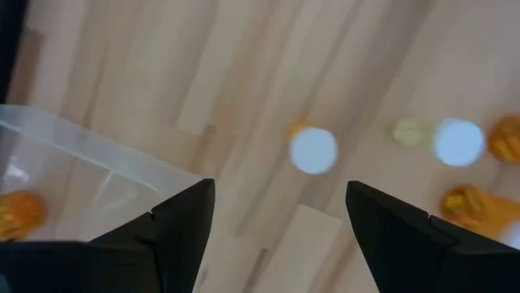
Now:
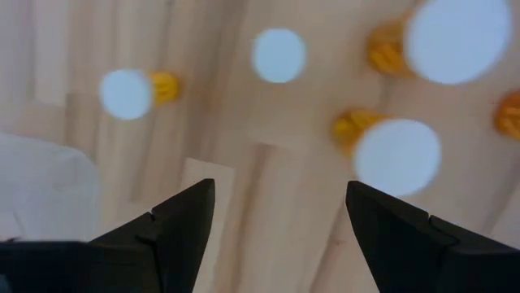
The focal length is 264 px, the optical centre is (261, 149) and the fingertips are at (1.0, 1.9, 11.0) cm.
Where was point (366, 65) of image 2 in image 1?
[487, 152]
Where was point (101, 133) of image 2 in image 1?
[227, 166]
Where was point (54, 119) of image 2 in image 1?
[186, 144]
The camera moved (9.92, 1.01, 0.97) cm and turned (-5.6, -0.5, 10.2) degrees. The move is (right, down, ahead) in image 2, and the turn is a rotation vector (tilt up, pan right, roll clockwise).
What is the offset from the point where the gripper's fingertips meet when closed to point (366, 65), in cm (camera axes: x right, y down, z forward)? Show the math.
Same point in image 1: (487, 152)
Lens distortion: small
With the camera's turn undone = (487, 152) rotated by (5.6, 0.5, -10.2) degrees = (488, 85)
Shift in x = 488 − 366 = 122 px
Pixels from centre = 488 − 261 = 227 px
Depth = (focal length × move right − pixels from centre × move ahead) ÷ shift = (264 × 9.92 − 227 × 0.97) ÷ 122 = (2618.88 − 220.19) ÷ 122 = 2398.69 ÷ 122 = 19.7 cm
Right of the camera = (x − centre x) × depth ÷ focal length = (366 − 261) × 19.7 ÷ 264 = 7.8 cm
Down from the camera = (y − centre y) × depth ÷ focal length = (65 − 149) × 19.7 ÷ 264 = -6.3 cm
From the fingertips = (right, down, depth) − fingertips = (7.8, -6.3, 19.7) − (1.0, 1.9, 11.0) = (6.8, -8.2, 8.7) cm
Would closing now pinch that exact spot? no
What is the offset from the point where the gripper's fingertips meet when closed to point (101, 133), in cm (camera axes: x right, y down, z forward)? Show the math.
Same point in image 1: (227, 166)
Lens distortion: small
With the camera's turn undone = (227, 166) rotated by (5.6, 0.5, -10.2) degrees = (231, 146)
Shift in x = 231 − 101 = 130 px
Pixels from centre = 231 − 261 = -30 px
Depth = (focal length × move right − pixels from centre × move ahead) ÷ shift = (264 × 9.92 − (-30) × 0.97) ÷ 130 = (2618.88 − (-29.1)) ÷ 130 = 2647.98 ÷ 130 = 20.4 cm
Right of the camera = (x − centre x) × depth ÷ focal length = (101 − 261) × 20.4 ÷ 264 = -12.4 cm
Down from the camera = (y − centre y) × depth ÷ focal length = (133 − 149) × 20.4 ÷ 264 = -1.2 cm
From the fingertips = (right, down, depth) − fingertips = (-12.4, -1.2, 20.4) − (1.0, 1.9, 11.0) = (-13.4, -3.1, 9.4) cm
Would closing now pinch that exact spot? no
